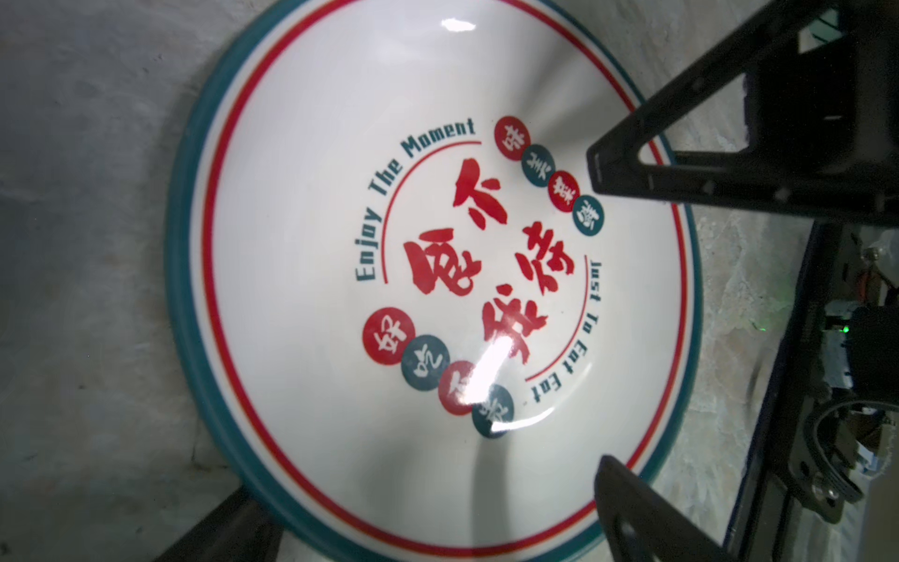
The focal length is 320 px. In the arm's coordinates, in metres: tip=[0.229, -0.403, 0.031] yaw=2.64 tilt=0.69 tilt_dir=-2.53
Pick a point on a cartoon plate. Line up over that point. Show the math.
Cartoon plate: at (435, 319)
Spot straight below the gripper: (427, 456)
Gap right in the picture ≈ 0.004 m
Gap up in the picture ≈ 0.043 m
Picture right, in the arm's axes = (cos(yaw), sin(yaw)) = (cos(2.64), sin(2.64)) = (-0.877, 0.481)
Picture up, in the arm's axes = (-sin(yaw), cos(yaw)) = (-0.481, -0.877)
Move = gap right × picture right + gap up × picture up = 0.004 × (-0.877, 0.481) + 0.043 × (-0.481, -0.877) = (-0.024, -0.036) m
Target = tip + move = (0.229, -0.403) + (-0.024, -0.036) = (0.205, -0.439) m
Distance to move = √((-0.024)² + (-0.036)²) = 0.043 m
Already lined up (within 0.02 m)? 0.043 ≥ 0.02, so no
